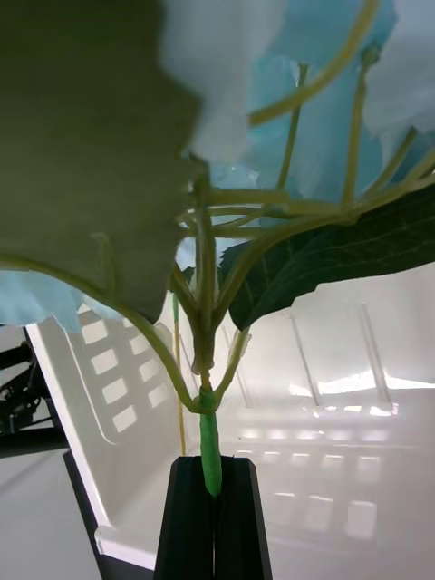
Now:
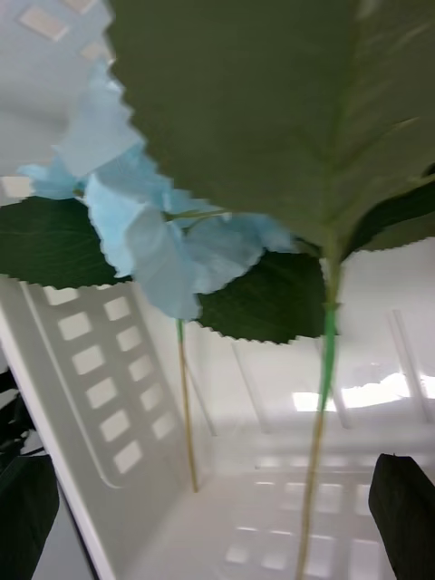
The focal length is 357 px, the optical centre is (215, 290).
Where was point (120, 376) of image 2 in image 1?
[121, 349]
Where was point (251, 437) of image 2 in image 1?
[235, 410]
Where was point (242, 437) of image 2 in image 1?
[227, 410]
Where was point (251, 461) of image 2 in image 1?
[234, 432]
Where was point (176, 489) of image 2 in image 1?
[166, 452]
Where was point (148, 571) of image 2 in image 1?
[136, 516]
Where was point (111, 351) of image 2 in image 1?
[115, 326]
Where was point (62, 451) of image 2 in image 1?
[68, 408]
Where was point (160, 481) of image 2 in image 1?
[153, 443]
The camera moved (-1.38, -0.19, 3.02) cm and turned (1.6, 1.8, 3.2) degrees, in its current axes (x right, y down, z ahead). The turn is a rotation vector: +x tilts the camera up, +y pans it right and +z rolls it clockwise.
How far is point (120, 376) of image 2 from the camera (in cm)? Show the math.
Same point in image 1: (121, 349)
Lens distortion: small
Without the rotation = (121, 349) rotated by (-1.6, -1.8, -3.2) degrees = (112, 365)
Shift in y = 365 - 376 = -11 px
Pixels from centre = 365 - 290 = 75 px
Depth = (focal length × move down - pixels from centre × move ahead) / shift = (357 × (-0.19) - 75 × 3.02) / (-11) = (-67.83 - 226.5) / (-11) = -294.33 / (-11) = 26.8 cm
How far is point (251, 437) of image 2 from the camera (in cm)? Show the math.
Same point in image 1: (235, 410)
Lens distortion: small
Without the rotation = (235, 410) rotated by (-1.6, -1.8, -3.2) degrees = (231, 420)
Shift in x = 231 - 251 = -20 px
Pixels from centre = 231 - 215 = 16 px
Depth = (focal length × move right - pixels from centre × move ahead) / shift = (357 × (-1.38) - 16 × 3.02) / (-20) = (-492.66 - 48.32) / (-20) = -540.98 / (-20) = 27.0 cm
